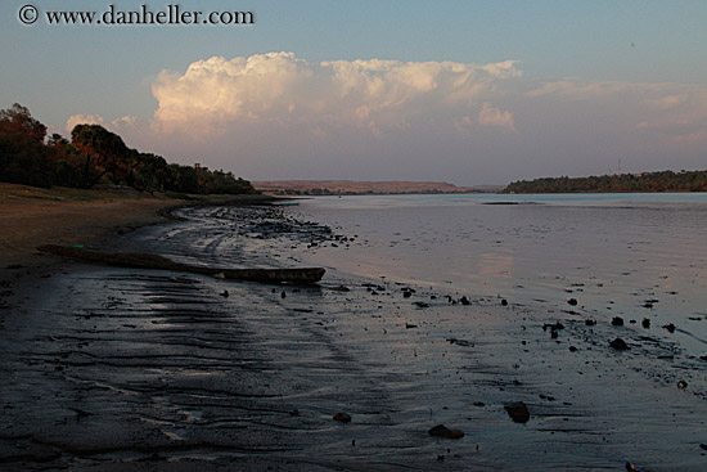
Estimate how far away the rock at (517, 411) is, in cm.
659.0
